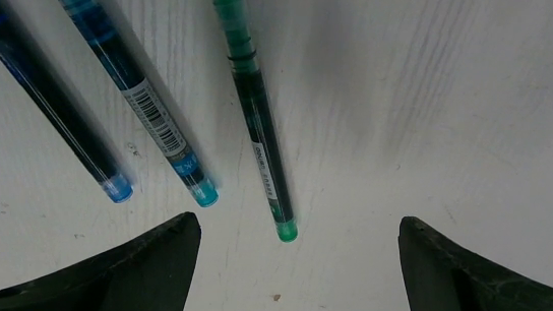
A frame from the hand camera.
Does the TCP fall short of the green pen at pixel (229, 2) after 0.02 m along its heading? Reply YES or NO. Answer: YES.
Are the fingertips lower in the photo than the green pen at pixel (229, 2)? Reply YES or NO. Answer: YES.
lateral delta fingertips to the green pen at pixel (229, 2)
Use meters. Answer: 0.019 m left.
